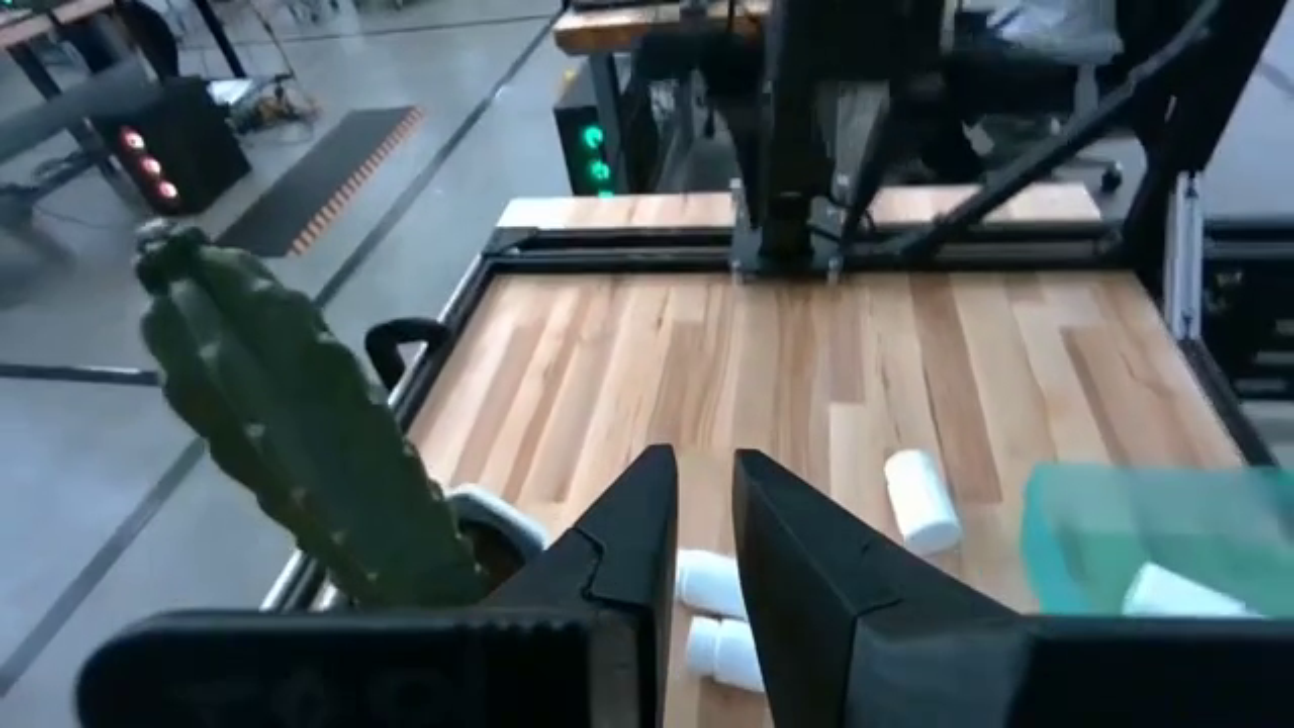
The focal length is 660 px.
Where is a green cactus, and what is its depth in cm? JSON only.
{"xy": [271, 393], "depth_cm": 24.4}
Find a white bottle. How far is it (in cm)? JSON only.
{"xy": [720, 640], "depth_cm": 42.6}
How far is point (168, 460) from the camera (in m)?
1.956
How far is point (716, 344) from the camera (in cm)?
68.9
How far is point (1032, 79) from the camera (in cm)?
27.9
